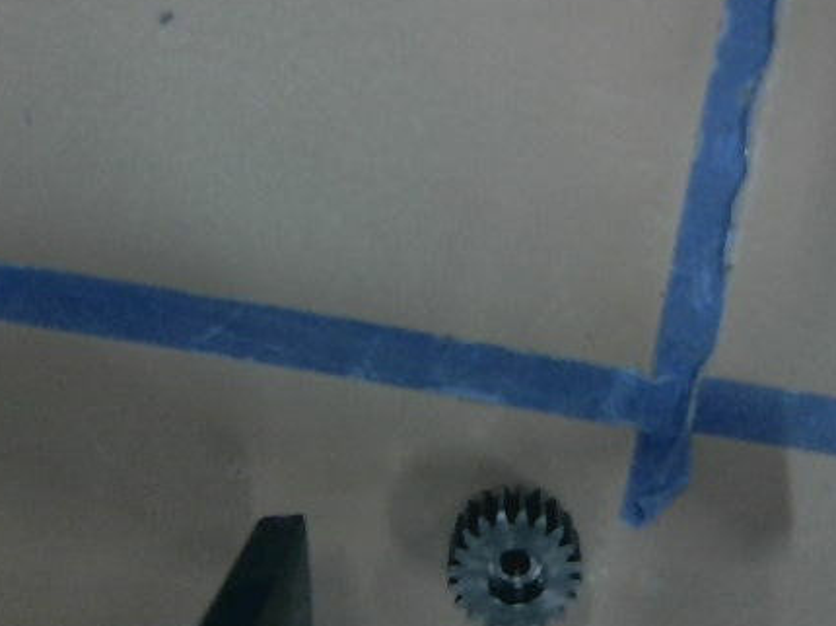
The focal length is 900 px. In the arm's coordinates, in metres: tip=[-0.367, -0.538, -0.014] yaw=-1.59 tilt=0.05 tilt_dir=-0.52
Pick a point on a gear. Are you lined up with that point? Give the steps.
Gear: pixel (512, 568)
Where the gripper would land: (576, 530)
Gap right in the image ≈ -0.012 m
Gap up in the image ≈ -0.001 m
Image right, in the arm's axes = (cos(yaw), sin(yaw)) = (cos(-1.59), sin(-1.59)) = (-0.019, -1.000)
Image up, in the arm's axes = (-sin(yaw), cos(yaw)) = (1.000, -0.019)
Move = gap right × image right + gap up × image up = -0.012 × (-0.019, -1.000) + (-0.001) × (1.000, -0.019) = (-0.001, 0.012) m
Goal = tip + move = (-0.367, -0.538) + (-0.001, 0.012) = (-0.368, -0.526) m
Length of the move = √((-0.001)² + 0.012²) = 0.012 m
Lined up (within 0.02 m)? 0.012 < 0.02, so yes
